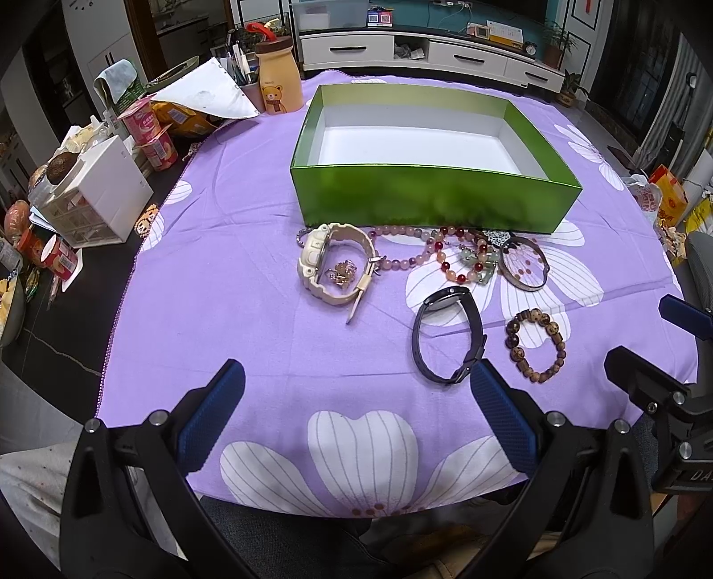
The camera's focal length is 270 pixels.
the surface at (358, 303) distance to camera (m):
0.207
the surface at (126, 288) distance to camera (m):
0.235
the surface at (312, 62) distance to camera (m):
1.374
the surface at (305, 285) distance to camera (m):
0.211
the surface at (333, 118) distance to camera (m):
0.345
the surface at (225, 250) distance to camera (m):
0.253
